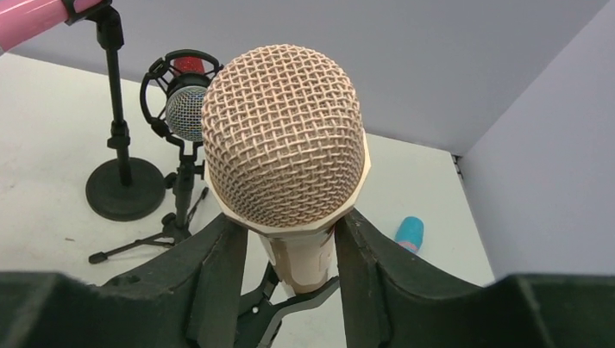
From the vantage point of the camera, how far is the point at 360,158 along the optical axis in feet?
0.32

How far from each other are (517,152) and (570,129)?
116 mm

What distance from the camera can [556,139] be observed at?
2.243 ft

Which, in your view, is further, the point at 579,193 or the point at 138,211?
the point at 579,193

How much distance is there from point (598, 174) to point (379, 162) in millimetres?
370

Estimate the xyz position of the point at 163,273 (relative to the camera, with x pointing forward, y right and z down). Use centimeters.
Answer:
(7.6, -2.9, 2.0)

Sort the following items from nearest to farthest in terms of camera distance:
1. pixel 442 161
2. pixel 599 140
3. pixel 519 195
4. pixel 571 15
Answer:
pixel 599 140, pixel 571 15, pixel 519 195, pixel 442 161

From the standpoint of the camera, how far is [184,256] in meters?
0.09

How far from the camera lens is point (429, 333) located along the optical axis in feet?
0.17

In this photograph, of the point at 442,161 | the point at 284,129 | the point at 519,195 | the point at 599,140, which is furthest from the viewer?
the point at 442,161

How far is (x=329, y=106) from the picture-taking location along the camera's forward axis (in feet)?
0.29

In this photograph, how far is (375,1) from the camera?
2.052 ft

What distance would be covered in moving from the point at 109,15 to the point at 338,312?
19.03 inches

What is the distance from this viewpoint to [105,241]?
52.3cm

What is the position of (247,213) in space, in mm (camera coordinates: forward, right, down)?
(99, -16, 10)

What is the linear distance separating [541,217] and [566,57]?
0.985 feet

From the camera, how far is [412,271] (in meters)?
0.08

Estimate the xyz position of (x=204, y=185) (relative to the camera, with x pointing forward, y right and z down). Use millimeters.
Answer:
(629, -174, 19)

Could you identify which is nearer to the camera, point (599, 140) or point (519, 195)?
point (599, 140)

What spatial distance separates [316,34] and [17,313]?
69.4 cm

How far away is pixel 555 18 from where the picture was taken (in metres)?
0.65

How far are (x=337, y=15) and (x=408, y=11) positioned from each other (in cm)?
12.2

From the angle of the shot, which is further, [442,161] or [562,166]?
[442,161]
